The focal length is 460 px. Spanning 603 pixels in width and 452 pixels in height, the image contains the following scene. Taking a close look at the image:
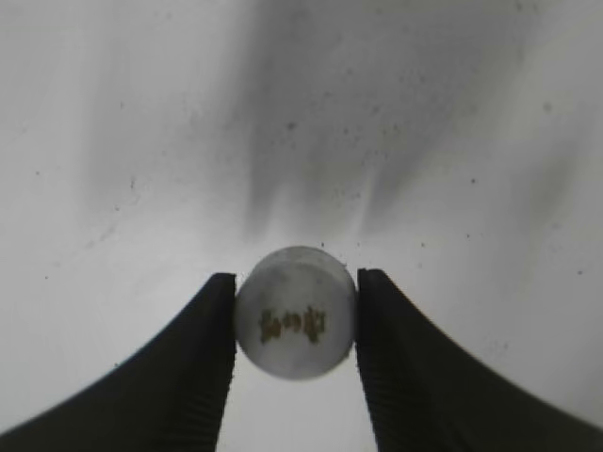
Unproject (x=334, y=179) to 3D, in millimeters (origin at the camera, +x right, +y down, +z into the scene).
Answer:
(10, -9, 142)

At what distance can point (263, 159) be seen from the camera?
139 millimetres

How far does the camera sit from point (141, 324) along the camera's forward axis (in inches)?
6.43

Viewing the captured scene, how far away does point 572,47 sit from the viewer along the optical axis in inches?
4.98

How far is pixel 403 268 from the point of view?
0.154m

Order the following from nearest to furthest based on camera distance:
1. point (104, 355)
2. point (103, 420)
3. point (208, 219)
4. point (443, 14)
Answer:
point (103, 420), point (443, 14), point (208, 219), point (104, 355)

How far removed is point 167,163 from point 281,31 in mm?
51

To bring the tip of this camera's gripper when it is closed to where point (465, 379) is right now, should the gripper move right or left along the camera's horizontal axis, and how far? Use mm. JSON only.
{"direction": "right", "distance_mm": 26}

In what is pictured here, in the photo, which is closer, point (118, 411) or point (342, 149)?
point (118, 411)

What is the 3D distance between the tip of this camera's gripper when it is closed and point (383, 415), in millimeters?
36

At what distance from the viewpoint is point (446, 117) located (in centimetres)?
13.4

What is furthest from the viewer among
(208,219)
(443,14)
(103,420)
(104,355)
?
(104,355)

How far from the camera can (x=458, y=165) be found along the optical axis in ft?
0.459

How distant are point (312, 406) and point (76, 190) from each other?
0.377 ft

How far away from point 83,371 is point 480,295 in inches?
5.73

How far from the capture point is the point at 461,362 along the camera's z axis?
7.7 centimetres

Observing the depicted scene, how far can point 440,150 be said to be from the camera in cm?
13.8

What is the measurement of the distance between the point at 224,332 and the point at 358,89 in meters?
0.075

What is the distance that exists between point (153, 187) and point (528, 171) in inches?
4.50

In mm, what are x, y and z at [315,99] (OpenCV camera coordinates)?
(3, -31, 132)

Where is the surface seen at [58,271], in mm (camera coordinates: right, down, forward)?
(-81, 21, 155)

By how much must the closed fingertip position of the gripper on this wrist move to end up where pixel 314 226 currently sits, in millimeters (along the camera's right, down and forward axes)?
(5, -20, 26)

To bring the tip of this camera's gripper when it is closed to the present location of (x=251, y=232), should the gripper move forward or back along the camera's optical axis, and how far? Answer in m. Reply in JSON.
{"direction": "forward", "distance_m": 0.027}

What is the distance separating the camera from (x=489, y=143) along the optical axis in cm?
13.7

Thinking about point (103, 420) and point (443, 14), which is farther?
point (443, 14)

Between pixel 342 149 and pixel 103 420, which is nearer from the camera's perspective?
pixel 103 420

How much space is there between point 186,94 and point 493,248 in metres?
0.107
